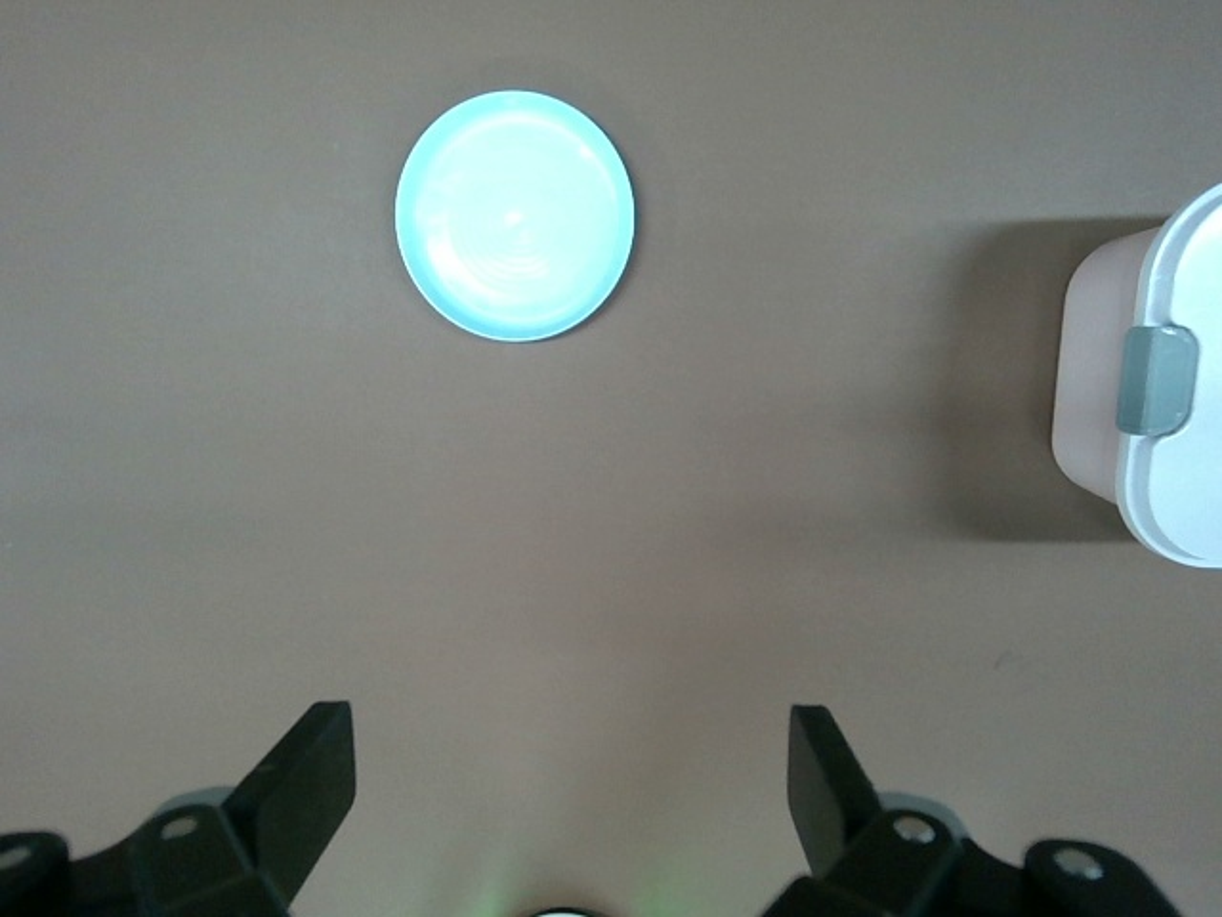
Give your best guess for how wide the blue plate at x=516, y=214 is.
Something like 18.4 centimeters.

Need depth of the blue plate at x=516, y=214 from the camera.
Roughly 57.9 centimeters.

